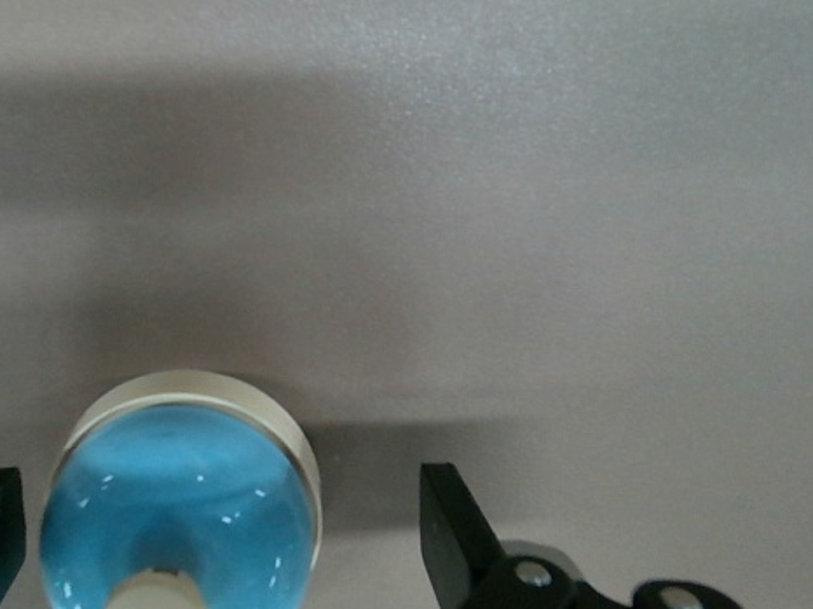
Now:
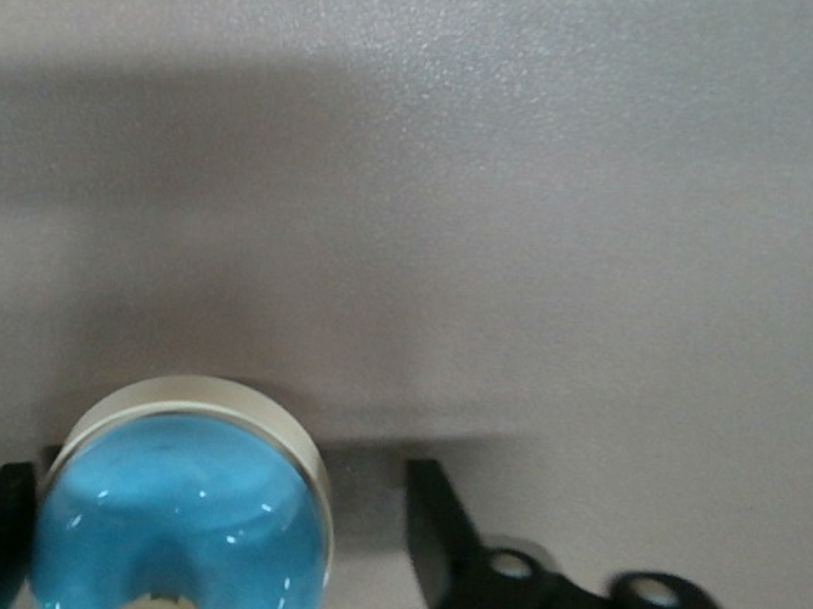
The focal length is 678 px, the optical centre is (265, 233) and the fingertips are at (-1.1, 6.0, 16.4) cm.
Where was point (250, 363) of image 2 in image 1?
[245, 359]
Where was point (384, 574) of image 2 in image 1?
[371, 557]
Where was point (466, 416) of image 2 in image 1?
[447, 408]
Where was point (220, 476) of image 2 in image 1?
[216, 462]
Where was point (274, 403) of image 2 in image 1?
[267, 396]
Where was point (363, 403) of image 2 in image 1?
[350, 397]
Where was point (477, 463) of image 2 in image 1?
[458, 452]
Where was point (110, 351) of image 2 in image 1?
[116, 347]
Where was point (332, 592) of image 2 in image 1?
[321, 574]
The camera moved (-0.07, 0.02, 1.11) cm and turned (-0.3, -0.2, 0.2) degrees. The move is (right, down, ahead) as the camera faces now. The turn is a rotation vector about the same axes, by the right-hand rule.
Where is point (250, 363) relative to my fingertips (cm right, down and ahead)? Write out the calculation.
In image 1: (245, 359)
Lens distortion: small
With the camera's turn undone = (245, 359) rotated by (0.3, 0.2, -0.2) degrees = (248, 355)
Shift in y = 355 - 363 = -8 px, too small to triangulate
Estimated depth ~ 14.4 cm
Right of the camera = (x - centre x) * depth / focal length = (250 - 265) * 14.4 / 678 = -0.3 cm
Down from the camera = (y - centre y) * depth / focal length = (363 - 233) * 14.4 / 678 = 2.8 cm
From the fingertips = (right, down, depth) - fingertips = (-0.3, 2.8, 14.4) - (-1.1, 6.0, 16.4) = (0.8, -3.2, -2.0) cm
Would closing now pinch that exact spot? no
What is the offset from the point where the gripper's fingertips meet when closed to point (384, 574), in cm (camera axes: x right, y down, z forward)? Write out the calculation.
In image 1: (371, 557)
Lens distortion: small
With the camera's turn undone = (371, 557) rotated by (0.3, 0.2, -0.2) degrees = (374, 552)
Shift in y = 552 - 574 = -22 px
Pixels from centre = 552 - 233 = 319 px
Depth = (focal length * move down - pixels from centre * move ahead) / shift = (678 * 0.02 - 319 * 1.11) / (-22) = (13.56 - 354.09) / (-22) = -340.53 / (-22) = 15.5 cm
Right of the camera = (x - centre x) * depth / focal length = (384 - 265) * 15.5 / 678 = 2.7 cm
Down from the camera = (y - centre y) * depth / focal length = (574 - 233) * 15.5 / 678 = 7.8 cm
From the fingertips = (right, down, depth) - fingertips = (2.7, 7.8, 15.5) - (-1.1, 6.0, 16.4) = (3.8, 1.8, -0.9) cm
Would closing now pinch that exact spot? no
